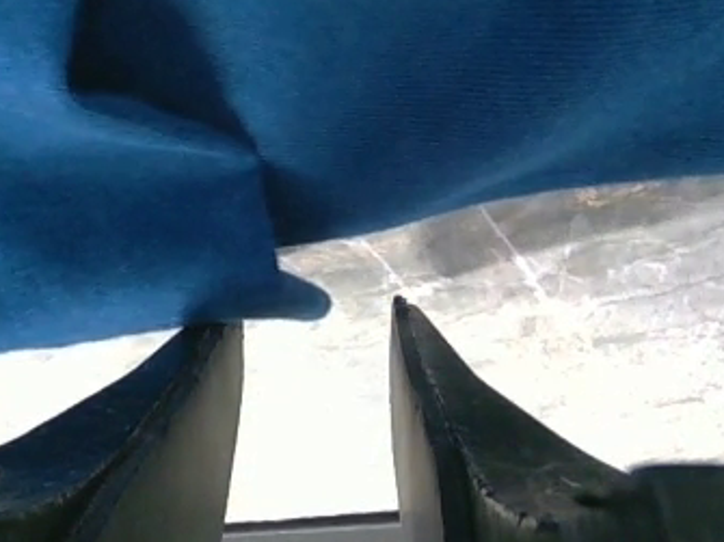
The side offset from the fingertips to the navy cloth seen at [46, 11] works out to 0.027 meters left.
